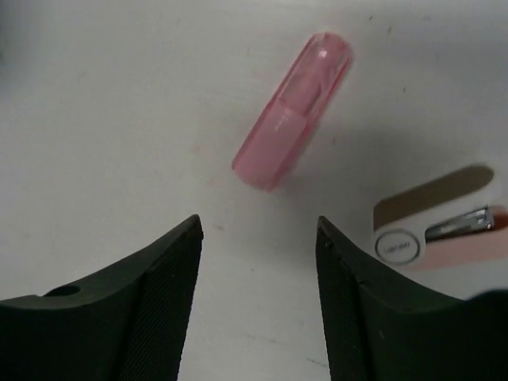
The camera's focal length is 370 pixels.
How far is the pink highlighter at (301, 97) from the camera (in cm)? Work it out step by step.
Real size ~ 8.5 cm
Endpoints: (250, 184), (338, 37)
Size in the image = sqrt((338 - 250)**2 + (184 - 37)**2) = 171 px
Depth = focal length * real size / size in the image = 370 * 8.5 / 171 = 18.4 cm
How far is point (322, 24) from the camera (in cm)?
16.8
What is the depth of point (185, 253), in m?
0.12
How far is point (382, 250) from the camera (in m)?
0.18
